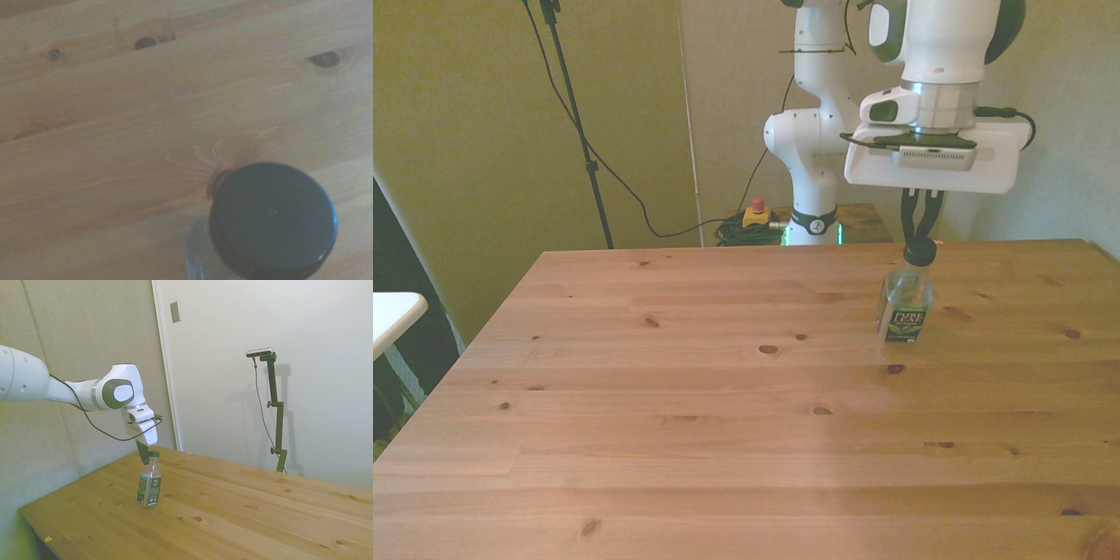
[INFO] estimated depth of the point at column 100, row 49: 28.8 centimeters
[INFO] the point at column 106, row 38 distance from lens: 28.9 centimeters
[INFO] the point at column 145, row 171 observed depth: 27.9 centimeters
[INFO] range the point at column 106, row 38 to the point at column 116, row 183: 11.8 centimeters
[INFO] the point at column 353, row 78 depth (from camera): 28.9 centimeters
